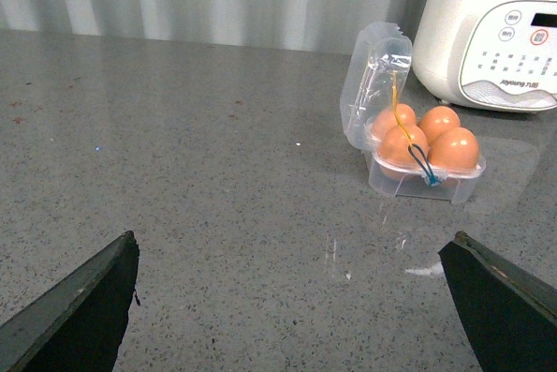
[INFO] lateral correction for the egg at 439,119: right
[INFO] the egg at 439,119 ahead of fingertips along the tool axis (millimeters): 257
